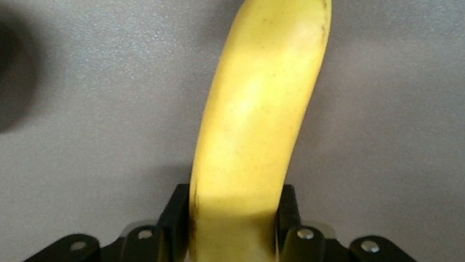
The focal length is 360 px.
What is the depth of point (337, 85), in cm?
15.8
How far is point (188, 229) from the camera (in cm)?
14.3
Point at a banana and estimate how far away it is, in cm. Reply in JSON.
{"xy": [273, 54], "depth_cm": 12.1}
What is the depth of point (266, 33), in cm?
12.3
